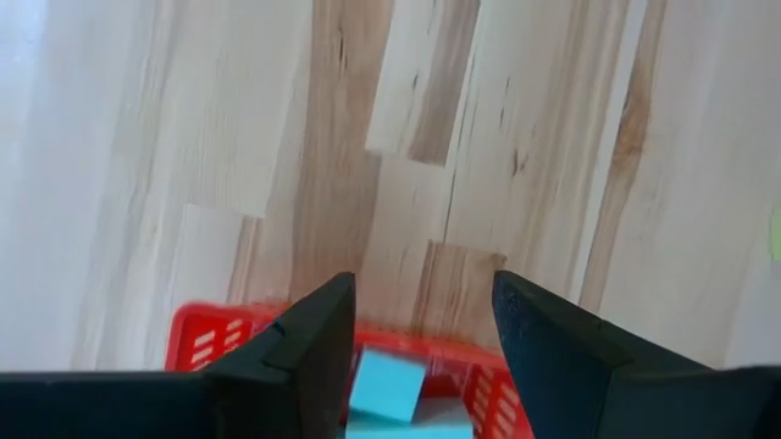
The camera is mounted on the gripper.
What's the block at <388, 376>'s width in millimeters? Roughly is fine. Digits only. 30
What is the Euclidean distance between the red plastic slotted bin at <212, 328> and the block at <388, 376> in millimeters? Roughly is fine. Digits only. 81
